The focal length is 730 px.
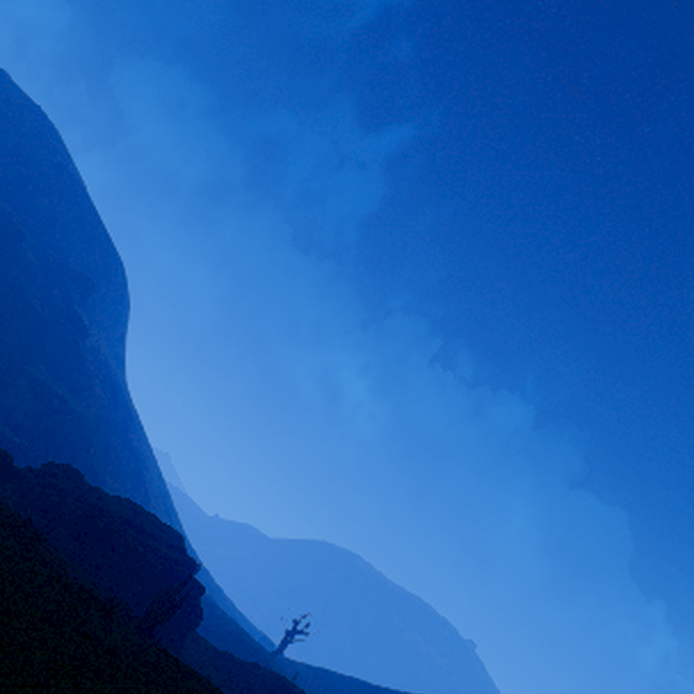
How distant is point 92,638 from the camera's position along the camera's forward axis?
1509 cm

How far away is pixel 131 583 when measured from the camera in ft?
150

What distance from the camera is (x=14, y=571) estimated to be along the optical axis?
15.2m

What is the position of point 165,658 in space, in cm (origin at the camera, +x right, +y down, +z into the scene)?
(-420, 708, 1844)

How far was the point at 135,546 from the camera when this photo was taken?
46.1 metres

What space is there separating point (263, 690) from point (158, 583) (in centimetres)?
1136

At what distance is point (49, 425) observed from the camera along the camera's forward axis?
263 feet

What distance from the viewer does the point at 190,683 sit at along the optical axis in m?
16.8

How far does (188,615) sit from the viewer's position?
5082 cm

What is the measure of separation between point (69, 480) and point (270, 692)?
1946 centimetres

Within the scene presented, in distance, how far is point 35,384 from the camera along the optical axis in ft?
268

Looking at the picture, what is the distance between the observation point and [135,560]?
46142 millimetres

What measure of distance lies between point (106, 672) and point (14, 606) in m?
2.20

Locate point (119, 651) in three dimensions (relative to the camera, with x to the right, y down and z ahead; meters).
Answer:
(-4.60, 6.04, 16.14)

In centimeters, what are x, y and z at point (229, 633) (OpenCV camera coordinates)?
(-1239, 2970, 8357)
